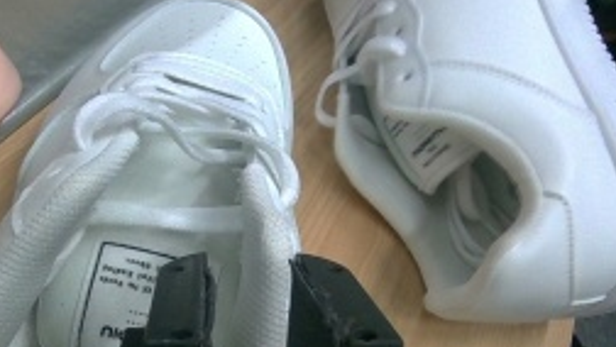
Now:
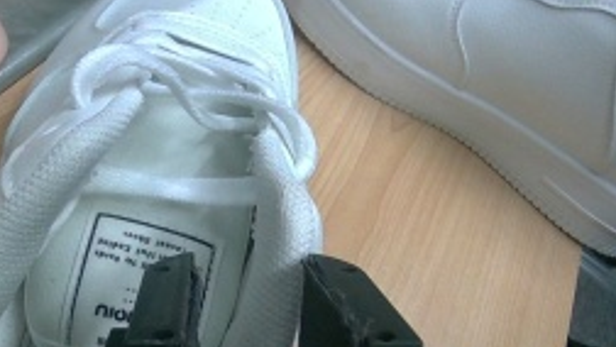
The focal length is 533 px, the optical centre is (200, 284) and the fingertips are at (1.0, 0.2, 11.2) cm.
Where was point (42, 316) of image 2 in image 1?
[53, 337]
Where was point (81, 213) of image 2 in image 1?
[88, 242]
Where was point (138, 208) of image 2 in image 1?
[139, 237]
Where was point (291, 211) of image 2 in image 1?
[273, 238]
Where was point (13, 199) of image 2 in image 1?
[25, 231]
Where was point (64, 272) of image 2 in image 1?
[72, 297]
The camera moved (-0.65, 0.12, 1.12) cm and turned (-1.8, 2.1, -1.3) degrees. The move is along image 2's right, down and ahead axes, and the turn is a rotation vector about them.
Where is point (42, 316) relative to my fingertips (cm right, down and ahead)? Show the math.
In image 1: (53, 337)
Lens distortion: small
With the camera's turn undone = (53, 337) rotated by (1.8, -2.1, 1.3) degrees = (31, 317)
Disparity in x = 31 - 42 = -11 px
Pixels from centre = 31 - 200 = -169 px
Depth = (focal length * move right - pixels from centre * move ahead) / disparity = (533 * (-0.65) - (-169) * 1.12) / (-11) = (-346.45 - (-189.28)) / (-11) = -157.17 / (-11) = 14.3 cm
Right of the camera = (x - centre x) * depth / focal length = (42 - 200) * 14.3 / 533 = -4.2 cm
Down from the camera = (y - centre y) * depth / focal length = (316 - 284) * 14.3 / 533 = 0.9 cm
From the fingertips = (right, down, depth) - fingertips = (-4.2, 0.9, 14.3) - (1.0, 0.2, 11.2) = (-5.2, 0.7, 3.1) cm
Between the fingers? no
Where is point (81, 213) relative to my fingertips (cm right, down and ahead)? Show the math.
In image 1: (88, 242)
Lens distortion: small
With the camera's turn undone = (88, 242) rotated by (1.8, -2.1, 1.3) degrees = (68, 222)
Disparity in x = 68 - 81 = -13 px
Pixels from centre = 68 - 200 = -132 px
Depth = (focal length * move right - pixels from centre * move ahead) / disparity = (533 * (-0.65) - (-132) * 1.12) / (-13) = (-346.45 - (-147.84)) / (-13) = -198.61 / (-13) = 15.3 cm
Right of the camera = (x - centre x) * depth / focal length = (81 - 200) * 15.3 / 533 = -3.4 cm
Down from the camera = (y - centre y) * depth / focal length = (213 - 284) * 15.3 / 533 = -2.0 cm
From the fingertips = (right, down, depth) - fingertips = (-3.4, -2.0, 15.3) - (1.0, 0.2, 11.2) = (-4.4, -2.2, 4.1) cm
Between the fingers? no
